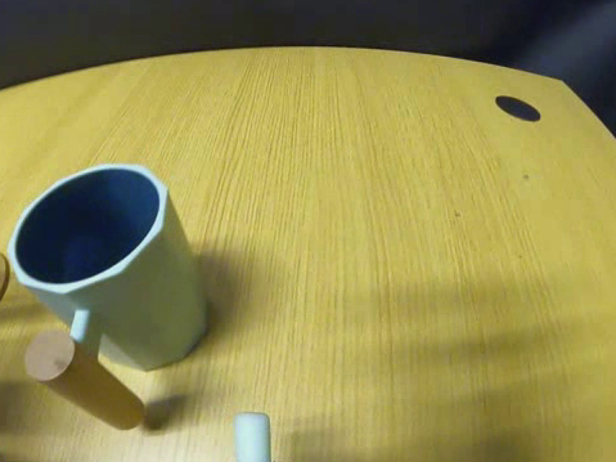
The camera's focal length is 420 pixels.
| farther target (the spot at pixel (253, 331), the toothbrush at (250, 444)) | spot at pixel (253, 331) |
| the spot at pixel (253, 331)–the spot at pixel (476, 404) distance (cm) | 14.0 |
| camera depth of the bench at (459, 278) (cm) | 26.1 |
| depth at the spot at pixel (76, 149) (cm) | 36.7 |
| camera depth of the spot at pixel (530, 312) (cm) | 24.4 |
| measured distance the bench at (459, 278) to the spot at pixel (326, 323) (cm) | 9.7 |
